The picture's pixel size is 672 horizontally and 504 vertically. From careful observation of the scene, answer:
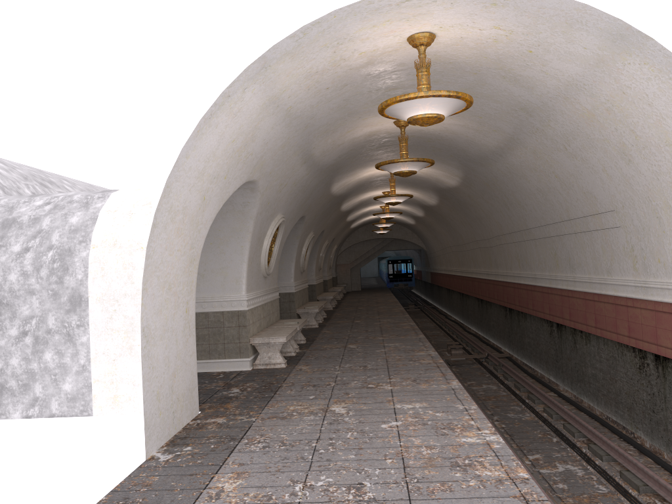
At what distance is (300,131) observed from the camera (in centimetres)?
806

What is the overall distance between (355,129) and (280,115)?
119 inches

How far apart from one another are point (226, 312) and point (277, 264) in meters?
3.16

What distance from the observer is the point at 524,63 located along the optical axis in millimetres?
6544

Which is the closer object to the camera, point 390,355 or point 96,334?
point 96,334

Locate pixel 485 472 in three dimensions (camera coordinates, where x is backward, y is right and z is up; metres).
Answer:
(-4.39, 1.13, -1.67)

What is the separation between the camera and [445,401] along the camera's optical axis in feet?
21.9

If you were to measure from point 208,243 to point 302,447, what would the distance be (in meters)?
4.90

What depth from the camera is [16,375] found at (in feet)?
22.6

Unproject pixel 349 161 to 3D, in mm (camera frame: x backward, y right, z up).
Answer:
(-12231, 283, 1910)

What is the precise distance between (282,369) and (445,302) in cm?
2072

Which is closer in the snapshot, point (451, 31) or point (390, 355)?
point (451, 31)

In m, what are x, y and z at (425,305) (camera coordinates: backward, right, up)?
(-31.84, 4.90, -2.93)

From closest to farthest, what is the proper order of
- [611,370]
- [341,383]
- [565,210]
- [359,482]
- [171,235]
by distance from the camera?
[359,482] → [171,235] → [341,383] → [611,370] → [565,210]

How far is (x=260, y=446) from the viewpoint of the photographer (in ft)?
17.5

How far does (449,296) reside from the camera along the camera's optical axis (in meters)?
27.5

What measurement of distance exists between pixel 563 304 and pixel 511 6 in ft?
22.5

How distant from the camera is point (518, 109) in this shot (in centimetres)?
802

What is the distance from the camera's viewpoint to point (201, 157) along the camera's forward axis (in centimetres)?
570

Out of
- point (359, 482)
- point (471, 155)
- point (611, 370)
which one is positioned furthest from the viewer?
point (471, 155)

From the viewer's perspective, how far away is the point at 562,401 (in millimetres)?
10443

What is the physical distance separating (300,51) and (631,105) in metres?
3.46

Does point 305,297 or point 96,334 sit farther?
point 305,297
